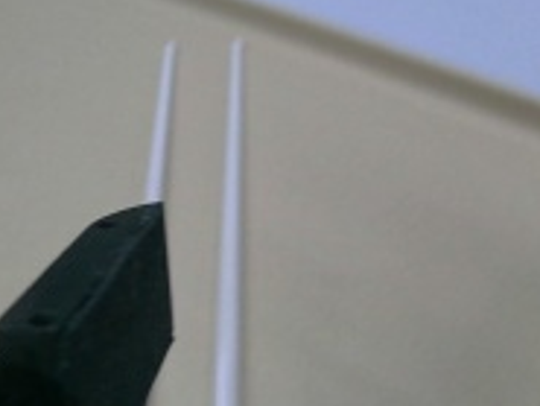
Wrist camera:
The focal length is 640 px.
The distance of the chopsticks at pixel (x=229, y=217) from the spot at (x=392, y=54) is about nine centimetres.
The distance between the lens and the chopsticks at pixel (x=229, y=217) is twenty centimetres.
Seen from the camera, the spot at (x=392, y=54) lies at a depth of twenty-four centimetres.
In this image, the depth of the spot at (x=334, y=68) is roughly twenty-five centimetres.
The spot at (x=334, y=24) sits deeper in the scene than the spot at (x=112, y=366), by nineteen centimetres.
